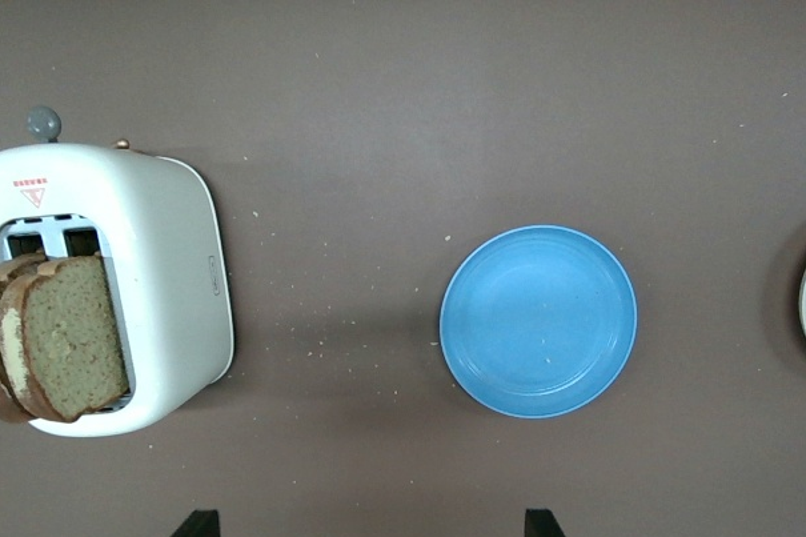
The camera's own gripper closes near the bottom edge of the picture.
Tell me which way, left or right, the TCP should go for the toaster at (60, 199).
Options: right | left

left

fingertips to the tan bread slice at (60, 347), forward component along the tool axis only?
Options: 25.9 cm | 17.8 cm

17.8 cm

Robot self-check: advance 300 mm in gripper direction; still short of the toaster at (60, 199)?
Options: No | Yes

No

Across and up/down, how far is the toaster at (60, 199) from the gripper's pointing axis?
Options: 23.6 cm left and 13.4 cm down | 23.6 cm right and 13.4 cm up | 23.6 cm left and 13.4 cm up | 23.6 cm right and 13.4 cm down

23.6 cm left and 13.4 cm up

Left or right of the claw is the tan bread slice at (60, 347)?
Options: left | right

left

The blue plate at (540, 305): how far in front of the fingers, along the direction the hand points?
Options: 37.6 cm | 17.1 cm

37.6 cm

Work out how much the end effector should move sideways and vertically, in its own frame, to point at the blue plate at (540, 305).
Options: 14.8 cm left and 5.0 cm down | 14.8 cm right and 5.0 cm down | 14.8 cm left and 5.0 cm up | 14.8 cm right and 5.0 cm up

14.8 cm right and 5.0 cm up

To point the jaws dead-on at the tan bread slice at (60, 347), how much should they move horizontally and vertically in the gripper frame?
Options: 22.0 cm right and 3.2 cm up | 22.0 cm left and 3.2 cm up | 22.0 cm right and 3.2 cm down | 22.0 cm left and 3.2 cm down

22.0 cm left and 3.2 cm up

